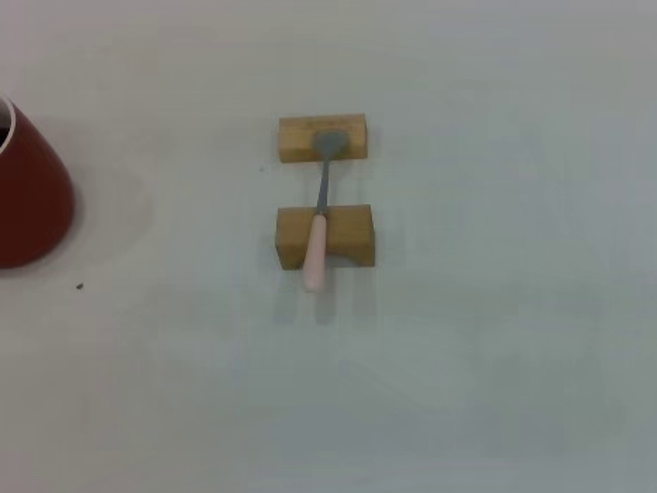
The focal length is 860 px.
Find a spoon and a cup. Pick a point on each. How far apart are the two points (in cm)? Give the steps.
Spoon: pixel (319, 233), depth ≈ 53.8 cm
Cup: pixel (13, 183), depth ≈ 52.2 cm
Difference in the image plane ≈ 18.4 cm
Depth difference = 53.8 − 52.2 = 1.6 cm
Distance = √(difference in the image plane² + depth difference²) = √(18.4² + 1.6²) = 18.5 cm
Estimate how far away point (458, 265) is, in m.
0.56
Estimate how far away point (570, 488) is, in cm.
48.2
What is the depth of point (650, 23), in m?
0.67
